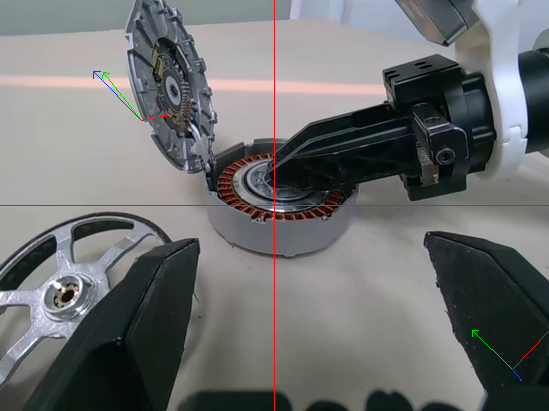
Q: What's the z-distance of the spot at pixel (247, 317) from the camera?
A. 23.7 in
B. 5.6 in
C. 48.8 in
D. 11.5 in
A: B
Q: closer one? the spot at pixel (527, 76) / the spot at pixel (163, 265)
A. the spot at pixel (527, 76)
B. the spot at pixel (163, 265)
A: B
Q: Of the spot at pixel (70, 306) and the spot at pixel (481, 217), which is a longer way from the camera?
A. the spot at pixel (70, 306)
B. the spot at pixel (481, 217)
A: B
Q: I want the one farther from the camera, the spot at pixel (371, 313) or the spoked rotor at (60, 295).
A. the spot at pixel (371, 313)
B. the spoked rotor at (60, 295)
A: A
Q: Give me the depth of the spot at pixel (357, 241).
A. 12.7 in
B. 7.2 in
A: B
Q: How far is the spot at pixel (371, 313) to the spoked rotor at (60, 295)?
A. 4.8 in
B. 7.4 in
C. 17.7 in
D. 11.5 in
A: A
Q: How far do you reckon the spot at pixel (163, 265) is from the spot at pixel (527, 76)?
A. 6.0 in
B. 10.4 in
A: A
